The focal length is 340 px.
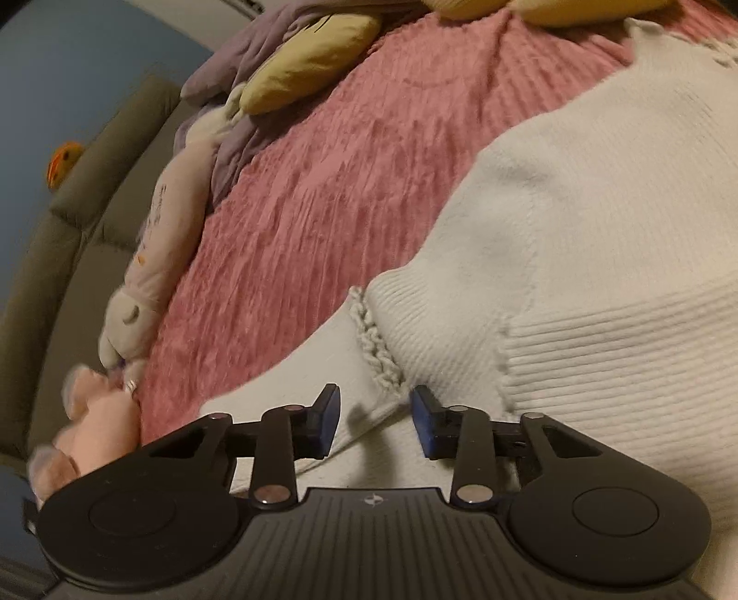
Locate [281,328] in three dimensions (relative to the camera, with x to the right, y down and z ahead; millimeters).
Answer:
(-70, 12, 254)

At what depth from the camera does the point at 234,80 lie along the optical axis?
0.644 meters

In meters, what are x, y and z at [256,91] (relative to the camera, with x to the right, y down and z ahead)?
(-0.190, -0.356, 0.449)

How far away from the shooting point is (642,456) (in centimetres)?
7.0

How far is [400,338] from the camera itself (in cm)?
15.4

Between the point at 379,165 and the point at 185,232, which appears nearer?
the point at 379,165

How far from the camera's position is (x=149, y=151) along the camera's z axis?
3.543 ft

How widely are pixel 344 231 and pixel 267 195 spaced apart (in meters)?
0.235

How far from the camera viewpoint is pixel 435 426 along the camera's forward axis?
9.6 centimetres

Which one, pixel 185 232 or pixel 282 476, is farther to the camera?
pixel 185 232

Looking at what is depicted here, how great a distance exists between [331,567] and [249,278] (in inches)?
12.98

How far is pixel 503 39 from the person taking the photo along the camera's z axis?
0.206m

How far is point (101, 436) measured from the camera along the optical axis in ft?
1.235

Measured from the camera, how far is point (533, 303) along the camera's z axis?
11.6cm

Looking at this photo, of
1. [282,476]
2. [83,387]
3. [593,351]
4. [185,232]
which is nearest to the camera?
[282,476]

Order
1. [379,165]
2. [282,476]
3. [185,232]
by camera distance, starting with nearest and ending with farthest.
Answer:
[282,476] < [379,165] < [185,232]

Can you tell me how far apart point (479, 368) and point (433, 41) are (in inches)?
14.28

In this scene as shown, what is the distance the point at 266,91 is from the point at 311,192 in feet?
0.962

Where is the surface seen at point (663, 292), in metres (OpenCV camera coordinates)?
(0.093, -0.006, 0.081)

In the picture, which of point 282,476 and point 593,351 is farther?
point 593,351

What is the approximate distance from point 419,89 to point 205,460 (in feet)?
1.034

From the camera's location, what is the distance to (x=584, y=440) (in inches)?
2.69

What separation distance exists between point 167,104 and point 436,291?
164.8 centimetres
